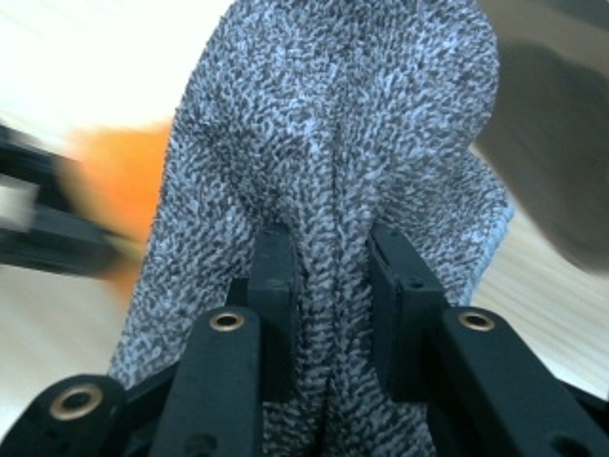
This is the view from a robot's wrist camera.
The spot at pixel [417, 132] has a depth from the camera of 10.0 cm.
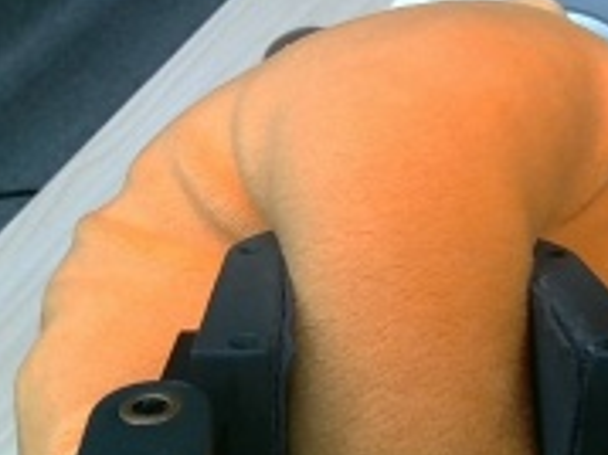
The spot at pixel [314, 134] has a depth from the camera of 10.0 cm.
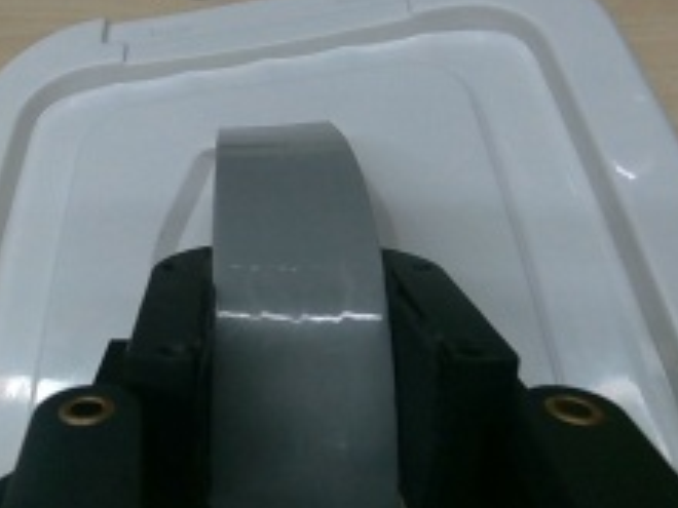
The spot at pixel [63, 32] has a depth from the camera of 20.7 cm.
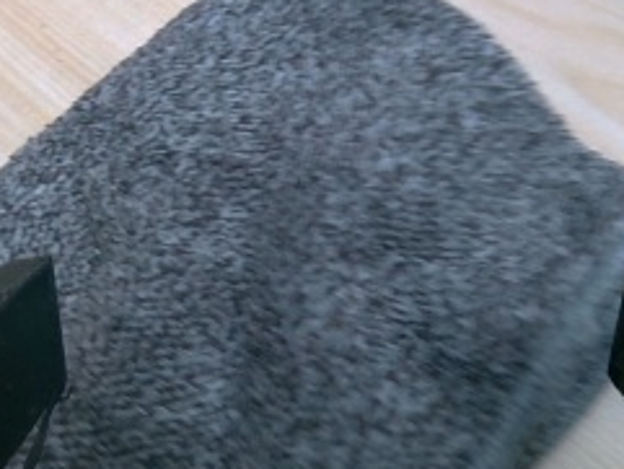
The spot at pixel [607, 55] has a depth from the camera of 17.1 cm.
